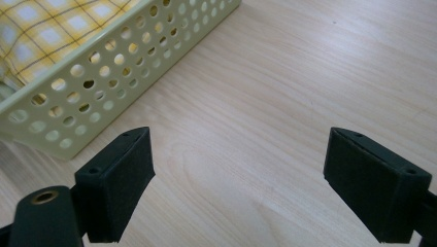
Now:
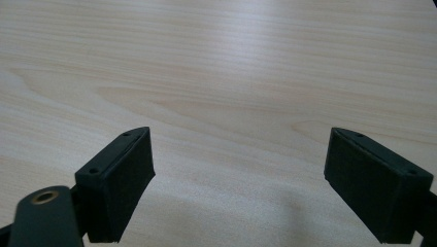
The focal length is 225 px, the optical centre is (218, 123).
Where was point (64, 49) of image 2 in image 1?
[306, 189]
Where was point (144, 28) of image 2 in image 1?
hidden
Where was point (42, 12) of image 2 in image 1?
[271, 107]
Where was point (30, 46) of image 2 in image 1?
[267, 167]
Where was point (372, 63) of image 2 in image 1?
out of view
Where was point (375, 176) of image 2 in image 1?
on the gripper
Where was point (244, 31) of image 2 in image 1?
out of view
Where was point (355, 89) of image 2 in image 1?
out of view
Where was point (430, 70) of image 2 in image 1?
out of view
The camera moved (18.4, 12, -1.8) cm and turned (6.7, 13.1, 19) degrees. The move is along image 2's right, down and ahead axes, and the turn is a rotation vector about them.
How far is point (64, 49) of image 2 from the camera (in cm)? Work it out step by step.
Match in image 1: (306, 189)
Lens distortion: small
With the camera's turn undone = (306, 189) rotated by (-6.7, -13.1, -19) degrees = (273, 189)
Shift in x = 273 - 64 = 209 px
Pixels from centre = 273 - 218 = 55 px
Depth = (focal length × move right - pixels from centre × move ahead) / shift = (225 × 18.4 - 55 × (-1.8)) / 209 = (4140 - (-99)) / 209 = 4239 / 209 = 20.3 cm
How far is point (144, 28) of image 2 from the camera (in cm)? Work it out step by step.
Match in image 1: hidden, so can't triangulate
Estimated depth ≈ 21.5 cm
